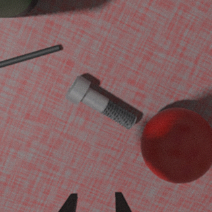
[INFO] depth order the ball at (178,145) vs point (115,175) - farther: point (115,175)
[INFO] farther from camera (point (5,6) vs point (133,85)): point (133,85)
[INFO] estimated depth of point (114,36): 26 centimetres
